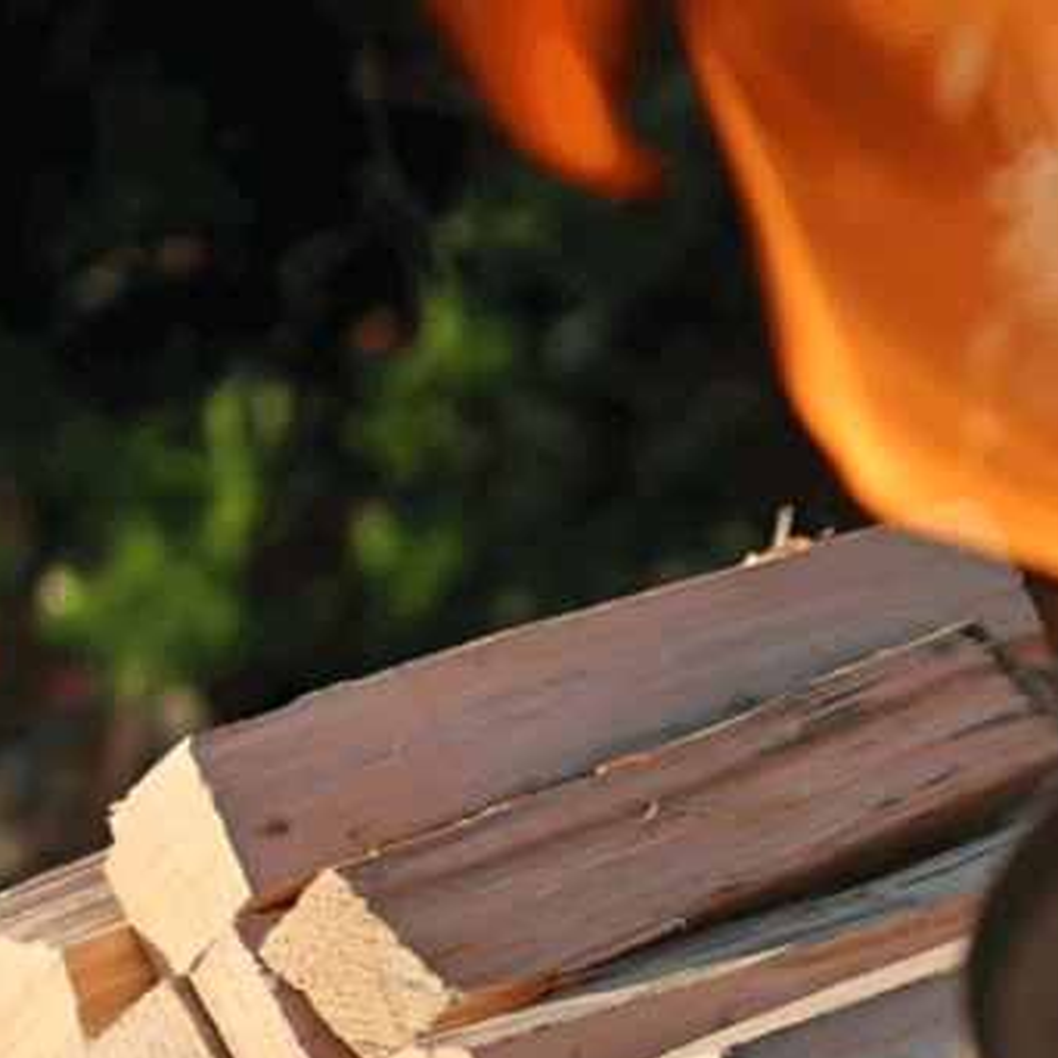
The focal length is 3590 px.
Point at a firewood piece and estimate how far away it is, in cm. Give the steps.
Pixel: (513, 721)
Edges: (110, 870), (997, 566)
Apparent size = sqrt((997 - 110)^2 + (870 - 566)^2) = 938 px
Actual size: about 11.0 cm
Distance from the camera = focal length * actual size / apparent size = 3590 * 11.0 / 938 = 42.1 cm
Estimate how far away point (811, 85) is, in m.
0.33
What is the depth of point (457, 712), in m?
0.42
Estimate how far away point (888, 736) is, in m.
0.42
